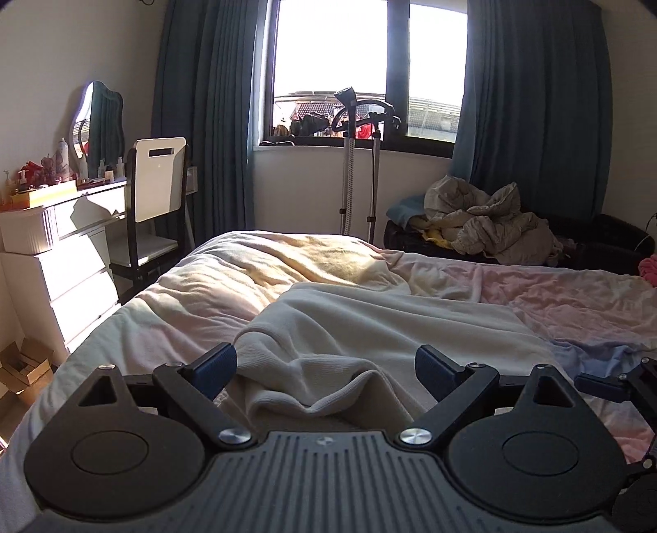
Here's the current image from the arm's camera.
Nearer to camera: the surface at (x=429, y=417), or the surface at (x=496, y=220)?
the surface at (x=429, y=417)
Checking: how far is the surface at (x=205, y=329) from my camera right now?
12.9 inches
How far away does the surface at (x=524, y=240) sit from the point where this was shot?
45.1 inches
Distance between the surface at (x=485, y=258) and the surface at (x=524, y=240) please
8.6 inches
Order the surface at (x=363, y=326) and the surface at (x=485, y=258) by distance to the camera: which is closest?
the surface at (x=363, y=326)
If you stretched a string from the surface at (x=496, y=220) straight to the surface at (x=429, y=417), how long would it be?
55.4 inches
